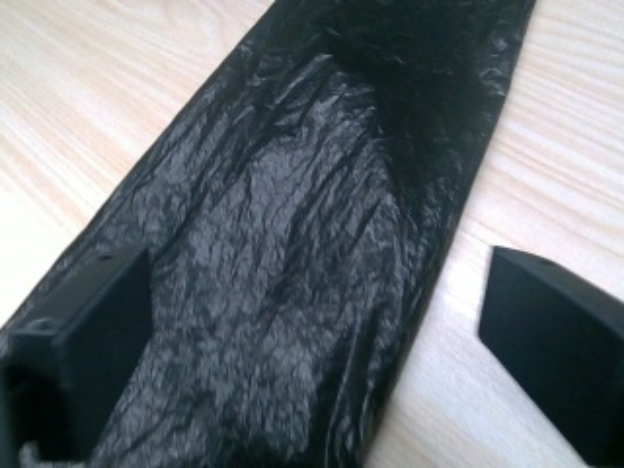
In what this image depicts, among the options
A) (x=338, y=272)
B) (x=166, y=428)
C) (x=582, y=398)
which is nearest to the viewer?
(x=582, y=398)

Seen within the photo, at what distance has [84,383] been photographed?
62mm

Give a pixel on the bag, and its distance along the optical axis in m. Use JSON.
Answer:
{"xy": [301, 254], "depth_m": 0.151}

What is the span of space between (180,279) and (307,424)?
6.2 cm

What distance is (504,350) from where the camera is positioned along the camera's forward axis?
0.089m

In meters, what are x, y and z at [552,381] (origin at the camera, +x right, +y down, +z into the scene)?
(0.042, 0.026, 0.077)

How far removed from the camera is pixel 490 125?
0.624ft

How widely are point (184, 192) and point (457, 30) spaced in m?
0.166

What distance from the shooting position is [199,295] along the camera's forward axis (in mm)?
140

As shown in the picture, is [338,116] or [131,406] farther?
[338,116]

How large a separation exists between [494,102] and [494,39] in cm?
4.7

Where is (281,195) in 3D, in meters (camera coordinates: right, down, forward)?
(-0.012, -0.015, 0.165)

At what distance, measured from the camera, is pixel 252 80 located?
7.77 inches

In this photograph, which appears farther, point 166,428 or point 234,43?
point 234,43

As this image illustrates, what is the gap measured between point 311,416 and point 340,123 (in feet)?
0.394

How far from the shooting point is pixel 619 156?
7.30 inches

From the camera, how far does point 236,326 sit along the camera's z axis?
135mm

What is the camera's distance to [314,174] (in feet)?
0.561
